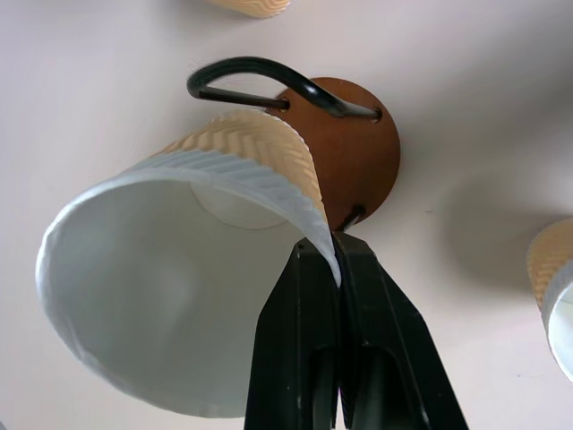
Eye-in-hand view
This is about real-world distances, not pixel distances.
* **direct distance the point at <368, 163>–the point at <419, 122>:** 4.1 centimeters.
* **lens-to-point at <462, 201> distance:** 22.9 centimeters.
* **the point at <176, 273> / the point at <514, 244> distance:** 21.2 centimeters.
* **camera-to-point at <387, 174> distance:** 23.7 centimeters.
* **depth to the point at <419, 122>:** 22.5 centimeters.
